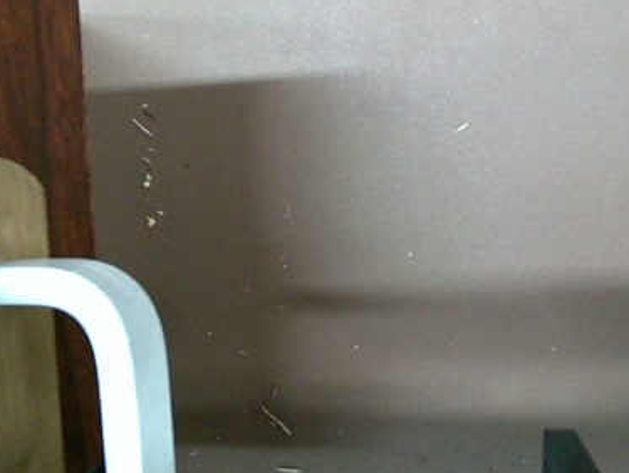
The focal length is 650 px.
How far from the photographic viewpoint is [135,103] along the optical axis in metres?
0.297

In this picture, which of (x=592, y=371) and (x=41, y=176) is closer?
(x=41, y=176)

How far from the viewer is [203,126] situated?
0.289 m

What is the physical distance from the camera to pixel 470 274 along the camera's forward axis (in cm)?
26.2

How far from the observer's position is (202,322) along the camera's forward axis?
301 millimetres

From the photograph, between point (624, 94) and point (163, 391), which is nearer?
point (163, 391)

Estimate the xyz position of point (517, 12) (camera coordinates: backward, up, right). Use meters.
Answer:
(-0.244, 0.088, 0.079)

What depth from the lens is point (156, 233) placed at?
30.2 centimetres

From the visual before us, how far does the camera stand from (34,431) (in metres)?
0.149

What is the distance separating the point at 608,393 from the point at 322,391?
119 millimetres

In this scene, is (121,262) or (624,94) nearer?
(624,94)

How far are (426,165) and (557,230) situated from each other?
0.059m

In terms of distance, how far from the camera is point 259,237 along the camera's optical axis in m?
0.288

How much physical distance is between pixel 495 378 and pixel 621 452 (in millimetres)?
58

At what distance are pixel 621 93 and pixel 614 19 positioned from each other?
0.093 ft

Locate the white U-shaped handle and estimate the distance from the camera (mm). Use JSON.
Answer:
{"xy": [121, 415], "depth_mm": 125}

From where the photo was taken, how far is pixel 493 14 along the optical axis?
0.246 m

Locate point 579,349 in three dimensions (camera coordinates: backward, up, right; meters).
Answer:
(-0.253, -0.046, 0.107)
